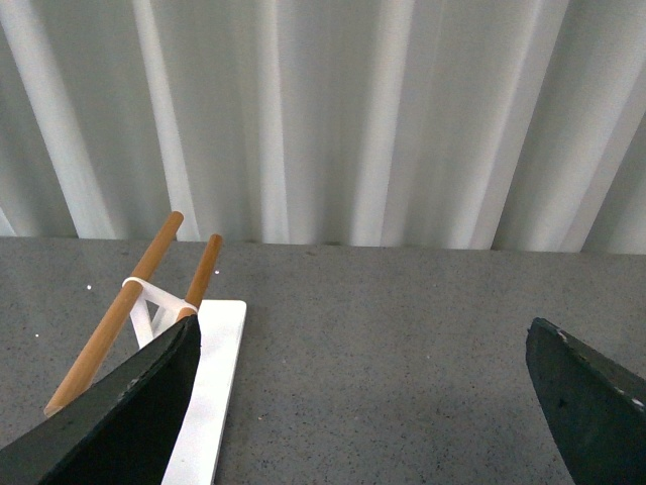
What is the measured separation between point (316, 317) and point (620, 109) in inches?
19.18

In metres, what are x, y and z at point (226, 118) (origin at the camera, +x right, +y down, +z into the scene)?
(-0.138, -0.186, 0.580)

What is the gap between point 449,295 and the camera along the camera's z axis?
0.564 m

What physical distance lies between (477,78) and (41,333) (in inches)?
25.11

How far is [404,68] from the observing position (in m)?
0.509

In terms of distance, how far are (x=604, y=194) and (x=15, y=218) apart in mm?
937

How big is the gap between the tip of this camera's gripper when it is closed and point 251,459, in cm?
30.7

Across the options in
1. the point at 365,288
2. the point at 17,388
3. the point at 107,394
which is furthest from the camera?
the point at 365,288

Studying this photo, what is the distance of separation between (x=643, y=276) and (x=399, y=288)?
0.397 metres

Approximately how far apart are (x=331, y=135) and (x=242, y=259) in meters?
0.229

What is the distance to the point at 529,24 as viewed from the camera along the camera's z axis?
47.9 centimetres

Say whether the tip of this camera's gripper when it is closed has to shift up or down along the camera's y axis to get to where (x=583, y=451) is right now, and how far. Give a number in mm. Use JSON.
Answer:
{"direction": "down", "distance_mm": 20}

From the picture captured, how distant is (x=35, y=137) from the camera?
587 mm

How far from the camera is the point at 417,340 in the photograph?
48.6cm

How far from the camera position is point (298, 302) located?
21.16 inches

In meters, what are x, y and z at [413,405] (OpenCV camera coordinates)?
(0.092, 0.159, 0.406)

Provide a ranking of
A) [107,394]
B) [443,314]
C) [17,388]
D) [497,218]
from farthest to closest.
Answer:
1. [497,218]
2. [443,314]
3. [17,388]
4. [107,394]

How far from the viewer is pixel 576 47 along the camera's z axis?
526 mm

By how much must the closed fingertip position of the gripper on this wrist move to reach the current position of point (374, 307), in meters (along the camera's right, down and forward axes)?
(0.061, 0.057, 0.431)

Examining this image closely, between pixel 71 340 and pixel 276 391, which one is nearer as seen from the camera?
pixel 276 391

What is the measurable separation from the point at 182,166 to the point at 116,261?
0.178 metres

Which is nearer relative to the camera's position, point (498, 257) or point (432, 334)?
point (432, 334)

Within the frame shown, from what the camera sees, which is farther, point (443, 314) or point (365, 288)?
point (365, 288)

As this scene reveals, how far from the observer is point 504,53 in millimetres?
510

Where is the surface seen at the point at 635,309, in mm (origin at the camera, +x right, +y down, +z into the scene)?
(435, 86, 555)

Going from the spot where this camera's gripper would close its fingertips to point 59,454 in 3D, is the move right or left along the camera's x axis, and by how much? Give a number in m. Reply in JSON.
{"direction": "left", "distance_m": 0.047}

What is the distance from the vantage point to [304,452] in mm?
360
